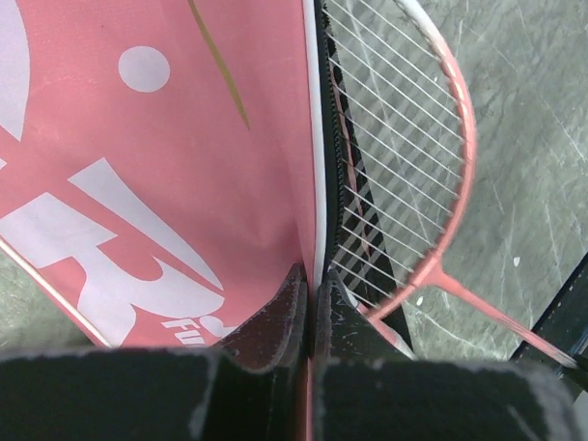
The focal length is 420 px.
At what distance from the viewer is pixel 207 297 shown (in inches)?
9.22

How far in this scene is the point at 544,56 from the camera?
32.4 centimetres

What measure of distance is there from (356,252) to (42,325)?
0.648 feet

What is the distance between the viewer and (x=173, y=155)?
22.2 cm

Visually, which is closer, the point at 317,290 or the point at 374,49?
the point at 317,290

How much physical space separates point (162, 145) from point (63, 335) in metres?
0.125

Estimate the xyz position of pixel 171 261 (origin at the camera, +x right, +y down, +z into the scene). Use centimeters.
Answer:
(-6.7, 2.2, 23.7)

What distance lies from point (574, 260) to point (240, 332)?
16.32 inches

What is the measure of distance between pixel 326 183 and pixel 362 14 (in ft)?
0.639

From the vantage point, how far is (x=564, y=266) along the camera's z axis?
0.382 metres

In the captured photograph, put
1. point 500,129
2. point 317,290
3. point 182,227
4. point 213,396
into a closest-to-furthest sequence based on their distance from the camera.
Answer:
1. point 213,396
2. point 317,290
3. point 182,227
4. point 500,129

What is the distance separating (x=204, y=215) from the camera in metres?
0.222

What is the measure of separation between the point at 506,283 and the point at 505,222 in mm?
58

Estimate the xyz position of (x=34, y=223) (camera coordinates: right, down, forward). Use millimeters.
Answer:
(-138, 2, 237)

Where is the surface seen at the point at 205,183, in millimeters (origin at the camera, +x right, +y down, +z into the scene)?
(-44, -18, 216)

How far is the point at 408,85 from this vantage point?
290 millimetres

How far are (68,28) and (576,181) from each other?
40.8 cm

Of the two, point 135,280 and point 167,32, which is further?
point 135,280

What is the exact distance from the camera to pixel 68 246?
242mm

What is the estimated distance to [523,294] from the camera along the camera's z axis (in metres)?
0.370

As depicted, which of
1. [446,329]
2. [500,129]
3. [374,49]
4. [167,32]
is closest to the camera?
[167,32]

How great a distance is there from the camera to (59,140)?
22.9 cm

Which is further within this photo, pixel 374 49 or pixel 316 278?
pixel 374 49
